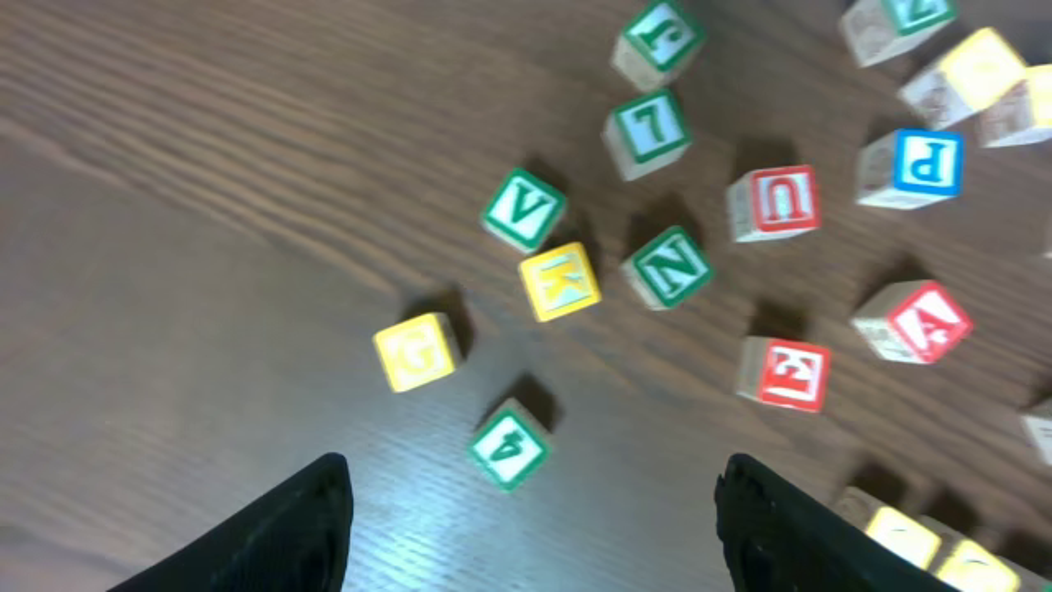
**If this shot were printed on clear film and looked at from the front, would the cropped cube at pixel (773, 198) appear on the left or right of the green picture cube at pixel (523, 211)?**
right

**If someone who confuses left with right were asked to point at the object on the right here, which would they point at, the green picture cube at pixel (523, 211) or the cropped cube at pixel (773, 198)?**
the green picture cube

